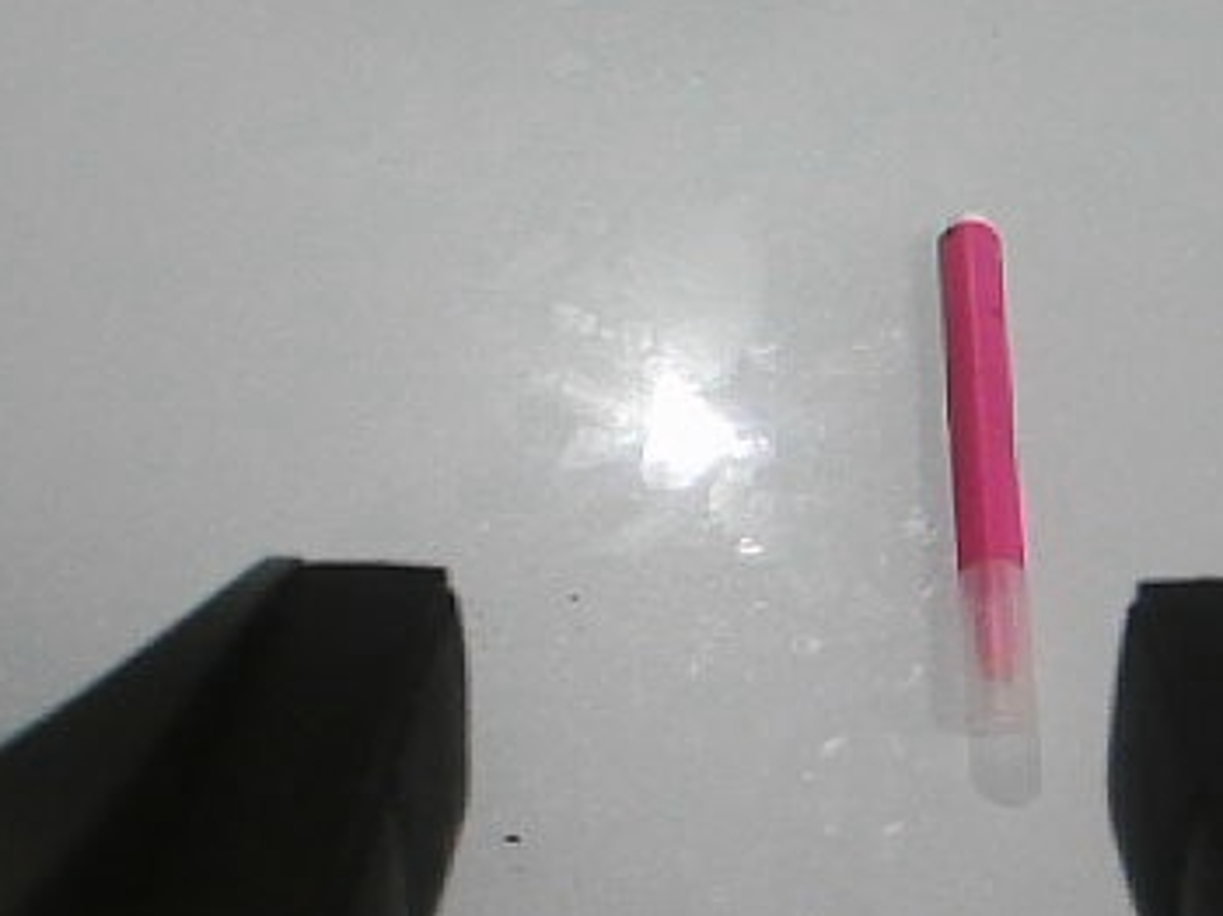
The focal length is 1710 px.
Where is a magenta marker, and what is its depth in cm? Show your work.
Location: (973, 270)
Opposite edges: (966, 218), (1004, 727)
Size in the image = √((1004 − 966)² + (727 − 218)²) = 510 px
Real size ≈ 12.4 cm
Depth = focal length × real size ÷ size in the image = 1710 × 12.4 ÷ 510 = 41.6 cm
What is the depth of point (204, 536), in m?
0.401
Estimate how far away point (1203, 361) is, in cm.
42.2
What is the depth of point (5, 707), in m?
0.379
